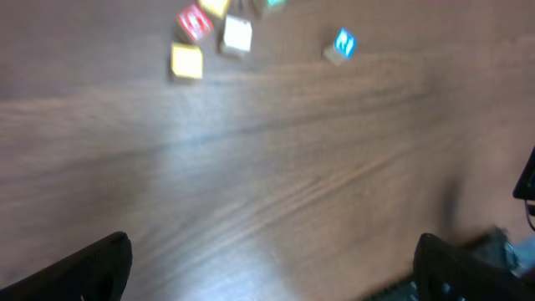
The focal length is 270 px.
If you reflected this image in a mirror held along its side edge, would the reflection show the blue block at 346,41 to the right or left of the yellow block at 186,53?
(A) left (B) right
-> (A)
Which word wrongly describes where the blue block at 346,41 is relative to the whitish block at 235,46, left or right?
(A) right (B) left
-> (B)
